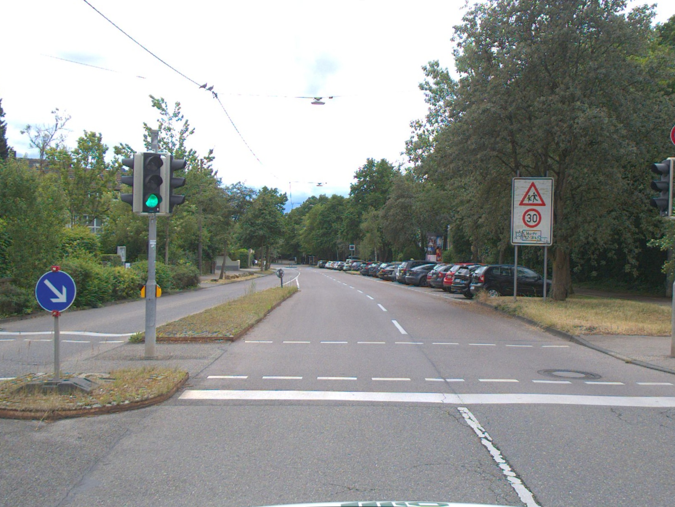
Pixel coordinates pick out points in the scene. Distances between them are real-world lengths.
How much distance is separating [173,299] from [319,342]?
14.2m

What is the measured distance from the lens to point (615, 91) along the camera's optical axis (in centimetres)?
2240

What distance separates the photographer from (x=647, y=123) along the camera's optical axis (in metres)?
18.6

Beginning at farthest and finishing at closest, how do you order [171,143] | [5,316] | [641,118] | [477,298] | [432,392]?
[171,143], [477,298], [641,118], [5,316], [432,392]

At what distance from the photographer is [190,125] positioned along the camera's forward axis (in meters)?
32.0

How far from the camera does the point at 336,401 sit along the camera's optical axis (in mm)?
7301

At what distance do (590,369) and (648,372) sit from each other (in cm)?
79

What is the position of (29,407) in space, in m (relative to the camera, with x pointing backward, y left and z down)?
(-6.61, 2.93, 1.40)

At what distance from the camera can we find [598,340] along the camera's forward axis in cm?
1298

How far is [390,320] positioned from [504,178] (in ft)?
29.8

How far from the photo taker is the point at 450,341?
1293 cm

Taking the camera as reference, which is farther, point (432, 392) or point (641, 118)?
point (641, 118)

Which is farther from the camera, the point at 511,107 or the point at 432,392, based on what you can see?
the point at 511,107

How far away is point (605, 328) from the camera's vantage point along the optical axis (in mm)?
13749

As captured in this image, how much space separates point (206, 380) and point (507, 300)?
14681 millimetres

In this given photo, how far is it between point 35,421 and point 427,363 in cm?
548

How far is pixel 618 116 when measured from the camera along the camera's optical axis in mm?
20463

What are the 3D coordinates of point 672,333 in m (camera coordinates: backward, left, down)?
(-13.67, -6.82, 1.55)

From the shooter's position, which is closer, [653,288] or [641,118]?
[641,118]

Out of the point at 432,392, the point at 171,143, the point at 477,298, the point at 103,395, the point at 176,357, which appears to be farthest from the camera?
the point at 171,143

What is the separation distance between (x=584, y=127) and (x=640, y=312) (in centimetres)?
475

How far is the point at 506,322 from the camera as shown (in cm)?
1742

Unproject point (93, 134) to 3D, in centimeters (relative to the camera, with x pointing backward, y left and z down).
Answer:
(-4737, 1674, -780)
